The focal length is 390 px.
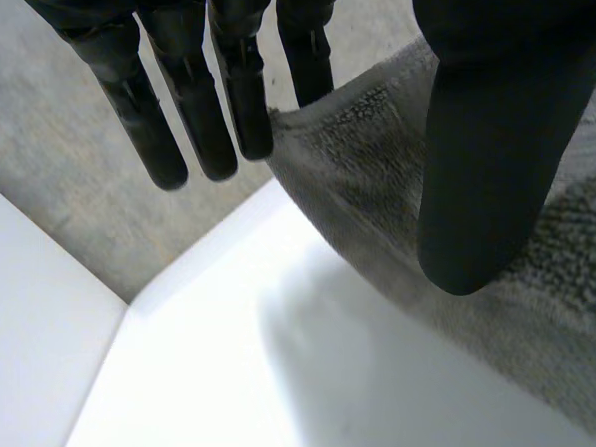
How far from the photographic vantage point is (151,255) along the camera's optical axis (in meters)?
0.561

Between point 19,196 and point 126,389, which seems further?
point 19,196

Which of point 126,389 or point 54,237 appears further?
point 54,237

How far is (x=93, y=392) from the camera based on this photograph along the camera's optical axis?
366 millimetres

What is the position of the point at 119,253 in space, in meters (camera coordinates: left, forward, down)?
(0.250, 0.551, 0.042)

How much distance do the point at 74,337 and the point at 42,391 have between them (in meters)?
0.085

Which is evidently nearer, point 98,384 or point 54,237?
point 98,384

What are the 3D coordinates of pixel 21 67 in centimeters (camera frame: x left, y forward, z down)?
(33.0, 47.0, -18.6)

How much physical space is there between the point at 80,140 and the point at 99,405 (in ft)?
1.084

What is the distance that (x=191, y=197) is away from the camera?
0.550 meters

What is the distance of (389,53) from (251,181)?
0.877ft

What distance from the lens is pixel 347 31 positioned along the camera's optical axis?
53.3cm

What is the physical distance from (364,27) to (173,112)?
0.283m

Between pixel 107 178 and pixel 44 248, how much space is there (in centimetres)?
11.5

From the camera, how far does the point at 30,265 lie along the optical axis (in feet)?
1.451

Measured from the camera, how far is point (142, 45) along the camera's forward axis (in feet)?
1.590

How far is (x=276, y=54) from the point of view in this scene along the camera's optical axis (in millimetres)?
522

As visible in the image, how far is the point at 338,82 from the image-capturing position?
549mm

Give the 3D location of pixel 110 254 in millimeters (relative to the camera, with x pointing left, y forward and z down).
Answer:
(261, 549, 43)

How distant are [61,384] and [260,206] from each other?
0.900 feet

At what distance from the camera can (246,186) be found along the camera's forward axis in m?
0.561
